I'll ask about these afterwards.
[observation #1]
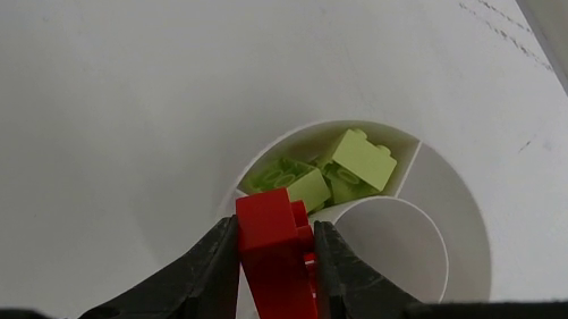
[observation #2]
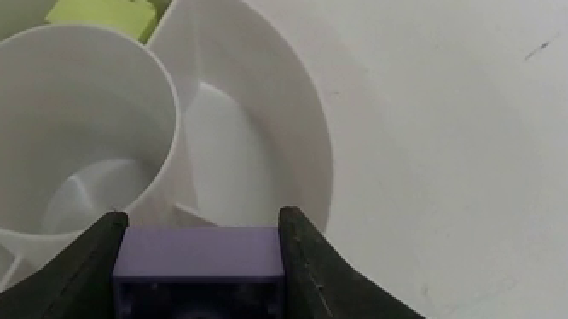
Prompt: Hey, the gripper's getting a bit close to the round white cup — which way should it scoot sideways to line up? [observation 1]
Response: Right.

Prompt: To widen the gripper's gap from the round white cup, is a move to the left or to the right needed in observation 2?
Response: Right.

